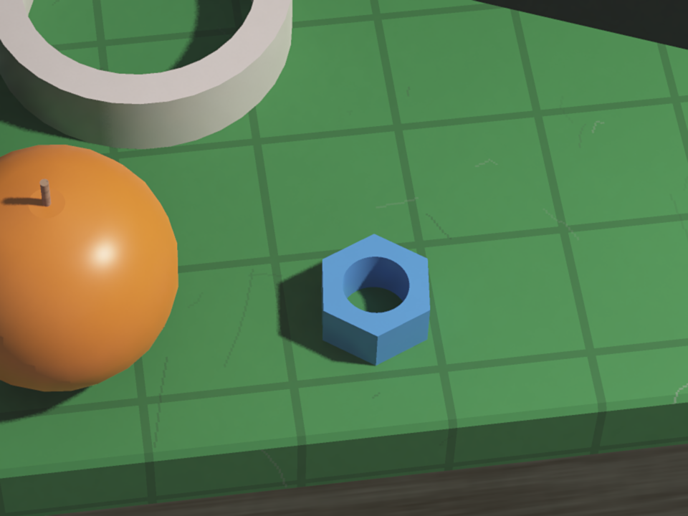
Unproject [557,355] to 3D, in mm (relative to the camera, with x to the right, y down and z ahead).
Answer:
(65, 30, 828)

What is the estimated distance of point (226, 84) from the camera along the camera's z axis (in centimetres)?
85.5

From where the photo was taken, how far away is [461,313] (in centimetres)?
83.6

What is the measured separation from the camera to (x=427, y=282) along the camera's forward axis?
0.82 metres

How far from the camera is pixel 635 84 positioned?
2.908 ft

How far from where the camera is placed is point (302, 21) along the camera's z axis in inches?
35.34

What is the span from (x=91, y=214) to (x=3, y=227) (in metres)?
0.03

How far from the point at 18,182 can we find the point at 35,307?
0.04 metres

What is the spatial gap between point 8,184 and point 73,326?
4.6cm

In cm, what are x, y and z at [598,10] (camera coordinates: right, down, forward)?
(8.3, -8.1, 89.1)

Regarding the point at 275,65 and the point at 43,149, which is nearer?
the point at 43,149

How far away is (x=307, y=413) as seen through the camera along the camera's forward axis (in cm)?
81.5

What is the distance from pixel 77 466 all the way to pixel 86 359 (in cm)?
4.2

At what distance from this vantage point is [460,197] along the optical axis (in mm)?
860

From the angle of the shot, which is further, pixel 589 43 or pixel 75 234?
pixel 589 43

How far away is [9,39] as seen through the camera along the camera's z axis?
860mm

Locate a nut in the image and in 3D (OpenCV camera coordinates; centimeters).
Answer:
(375, 271), at (1.0, 0.4, 83.3)
